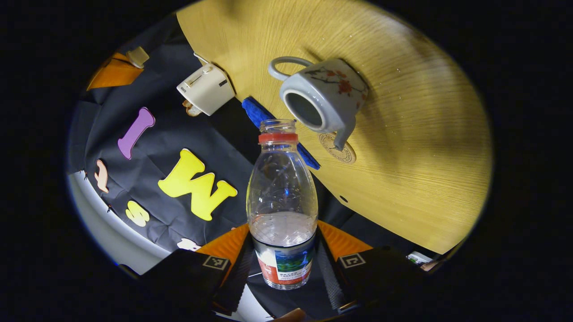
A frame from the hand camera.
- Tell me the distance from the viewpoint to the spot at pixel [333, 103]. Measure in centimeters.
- 11 centimeters
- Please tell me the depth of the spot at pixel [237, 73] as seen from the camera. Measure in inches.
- 15 inches
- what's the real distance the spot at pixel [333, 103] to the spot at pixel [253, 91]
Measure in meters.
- 0.41 meters
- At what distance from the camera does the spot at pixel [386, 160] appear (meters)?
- 0.22 meters
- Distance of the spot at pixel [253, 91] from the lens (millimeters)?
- 422 millimeters
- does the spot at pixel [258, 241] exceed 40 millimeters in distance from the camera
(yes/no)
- yes
